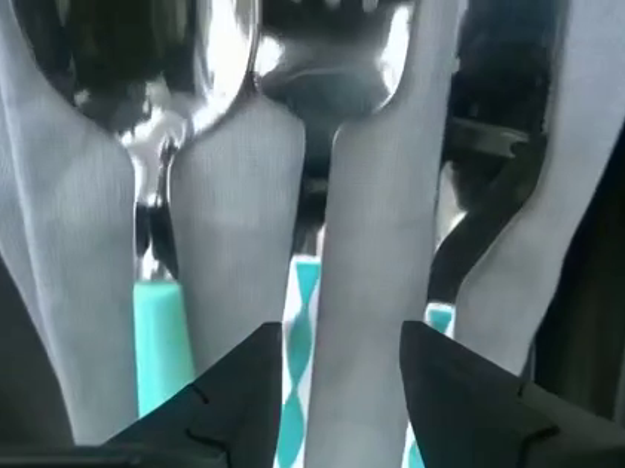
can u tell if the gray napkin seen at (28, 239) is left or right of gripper Left.
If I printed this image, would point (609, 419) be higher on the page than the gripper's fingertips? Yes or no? No.
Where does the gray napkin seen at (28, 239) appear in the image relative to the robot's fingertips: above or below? Above.
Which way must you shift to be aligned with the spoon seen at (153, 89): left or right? Left.
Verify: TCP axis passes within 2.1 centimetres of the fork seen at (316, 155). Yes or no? No.
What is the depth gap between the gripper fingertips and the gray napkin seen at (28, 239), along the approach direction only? 5 millimetres.
